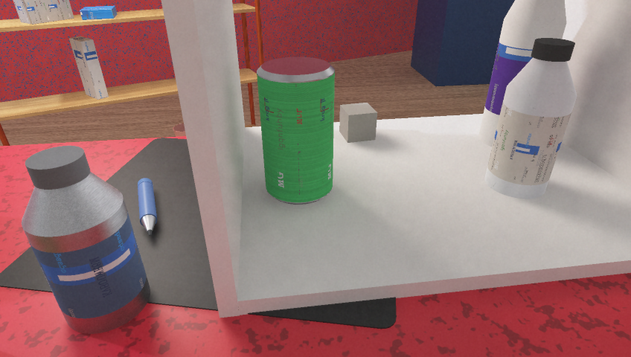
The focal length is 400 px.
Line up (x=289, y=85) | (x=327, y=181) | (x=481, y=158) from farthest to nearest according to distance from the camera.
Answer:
1. (x=481, y=158)
2. (x=327, y=181)
3. (x=289, y=85)

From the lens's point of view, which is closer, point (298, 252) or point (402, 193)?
point (298, 252)

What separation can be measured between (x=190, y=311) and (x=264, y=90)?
7.00 inches

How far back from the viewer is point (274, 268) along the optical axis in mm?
303

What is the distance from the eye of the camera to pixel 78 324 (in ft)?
0.870

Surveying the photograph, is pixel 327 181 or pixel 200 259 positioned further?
pixel 327 181

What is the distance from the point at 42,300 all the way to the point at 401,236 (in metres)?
0.278

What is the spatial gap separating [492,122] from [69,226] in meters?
0.431

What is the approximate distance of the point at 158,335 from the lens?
269mm

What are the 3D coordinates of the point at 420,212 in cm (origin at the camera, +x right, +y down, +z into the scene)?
(9.5, 3.1, 36.5)

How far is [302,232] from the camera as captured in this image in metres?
0.341

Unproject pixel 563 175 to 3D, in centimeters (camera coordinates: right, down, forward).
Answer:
(25.8, -0.3, 42.0)

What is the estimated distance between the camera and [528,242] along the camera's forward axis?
32.8cm

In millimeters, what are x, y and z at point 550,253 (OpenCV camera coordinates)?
(184, 59, 317)

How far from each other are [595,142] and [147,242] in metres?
0.468

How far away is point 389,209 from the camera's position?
37.0 centimetres

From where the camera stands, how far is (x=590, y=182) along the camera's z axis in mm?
408

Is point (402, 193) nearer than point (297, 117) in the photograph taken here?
No

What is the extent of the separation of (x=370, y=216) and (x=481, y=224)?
0.095 metres

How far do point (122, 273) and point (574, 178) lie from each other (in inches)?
16.78

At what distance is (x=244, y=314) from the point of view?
0.929 ft

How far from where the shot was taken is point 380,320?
27.7 cm

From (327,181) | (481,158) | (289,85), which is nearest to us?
(289,85)
